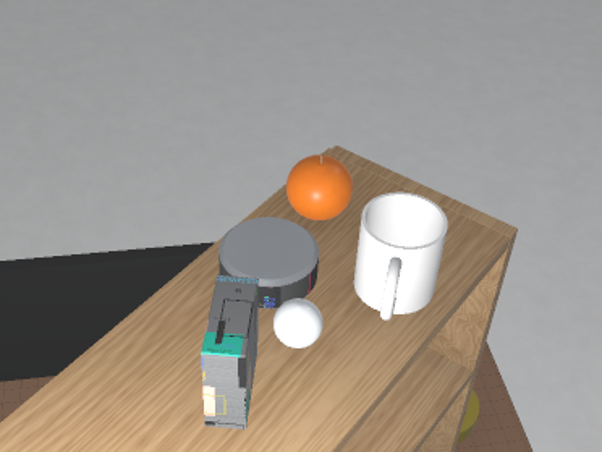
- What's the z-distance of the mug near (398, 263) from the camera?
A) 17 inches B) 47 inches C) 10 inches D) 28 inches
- D)
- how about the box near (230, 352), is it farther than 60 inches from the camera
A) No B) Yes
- A)
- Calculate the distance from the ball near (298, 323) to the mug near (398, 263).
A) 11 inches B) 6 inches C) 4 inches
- C)
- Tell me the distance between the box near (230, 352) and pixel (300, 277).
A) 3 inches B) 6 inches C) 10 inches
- B)
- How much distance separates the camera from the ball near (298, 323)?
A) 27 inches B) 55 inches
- A)
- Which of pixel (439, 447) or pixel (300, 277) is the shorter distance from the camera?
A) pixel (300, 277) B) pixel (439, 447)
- A)
